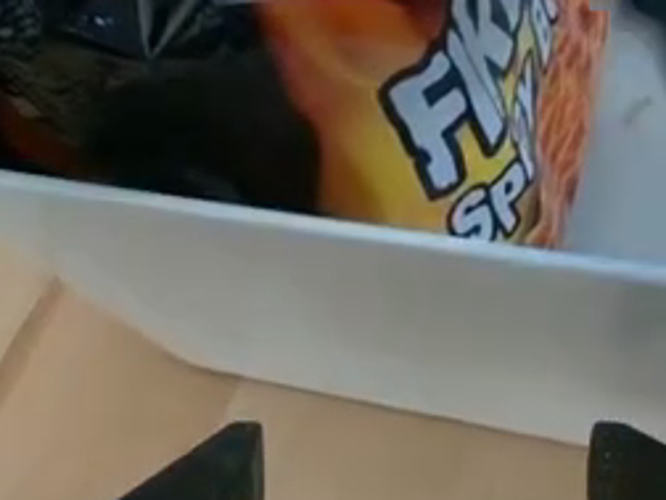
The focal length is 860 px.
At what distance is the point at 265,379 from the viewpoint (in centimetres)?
16.7

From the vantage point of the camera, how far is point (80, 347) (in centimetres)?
18.0

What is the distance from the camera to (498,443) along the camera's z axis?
156 millimetres

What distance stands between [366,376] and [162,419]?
48mm

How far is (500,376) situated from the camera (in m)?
0.122

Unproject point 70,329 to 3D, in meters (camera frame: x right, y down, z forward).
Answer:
(-0.056, 0.017, 0.183)

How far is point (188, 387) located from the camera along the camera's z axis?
17.1 centimetres

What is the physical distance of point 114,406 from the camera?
172 mm

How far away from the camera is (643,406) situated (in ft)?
0.385

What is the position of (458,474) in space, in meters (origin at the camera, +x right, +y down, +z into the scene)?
(0.023, 0.041, 0.154)

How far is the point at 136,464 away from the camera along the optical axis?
16.5cm

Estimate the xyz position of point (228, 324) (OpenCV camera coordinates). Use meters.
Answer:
(-0.016, 0.012, 0.135)

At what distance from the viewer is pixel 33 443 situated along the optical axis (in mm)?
171

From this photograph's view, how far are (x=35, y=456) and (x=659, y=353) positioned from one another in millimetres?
125
